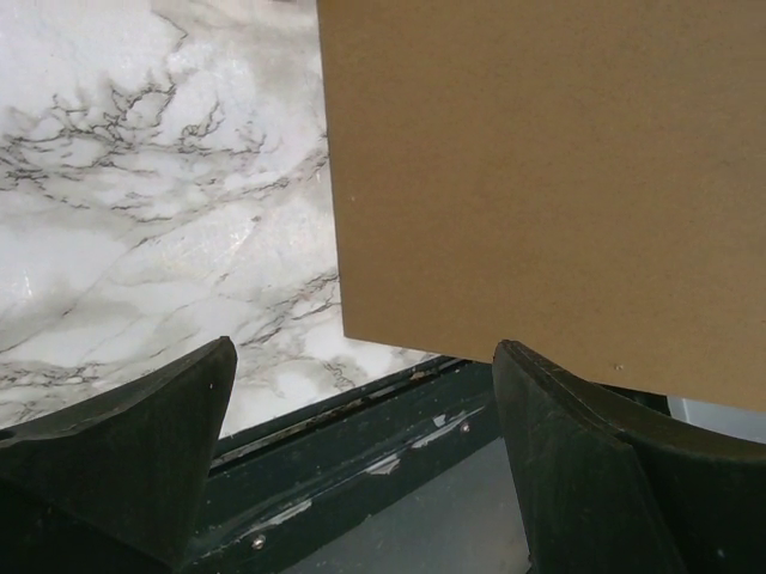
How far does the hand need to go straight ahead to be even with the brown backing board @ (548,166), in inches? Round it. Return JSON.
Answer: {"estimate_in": 5}
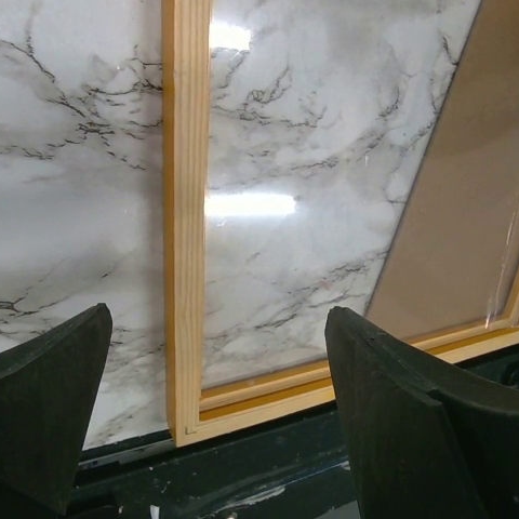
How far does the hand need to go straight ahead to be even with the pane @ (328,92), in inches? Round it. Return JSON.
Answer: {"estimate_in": 5}
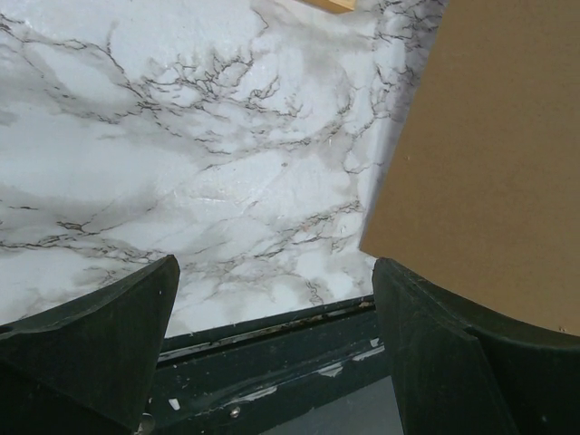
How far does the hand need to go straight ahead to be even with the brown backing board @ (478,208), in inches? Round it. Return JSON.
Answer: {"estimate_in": 5}
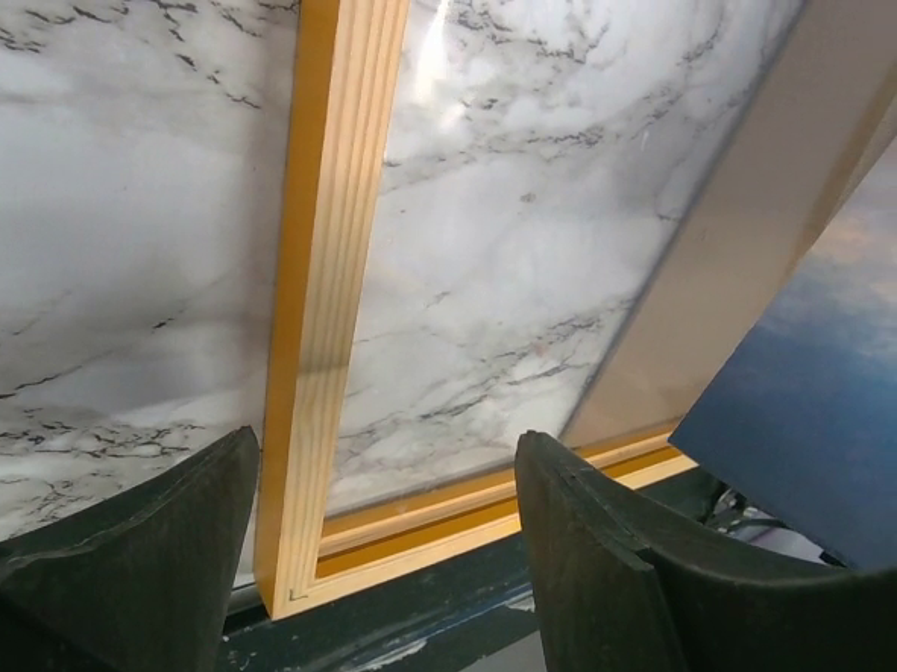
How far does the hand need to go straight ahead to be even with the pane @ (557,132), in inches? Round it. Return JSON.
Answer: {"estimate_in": 3}
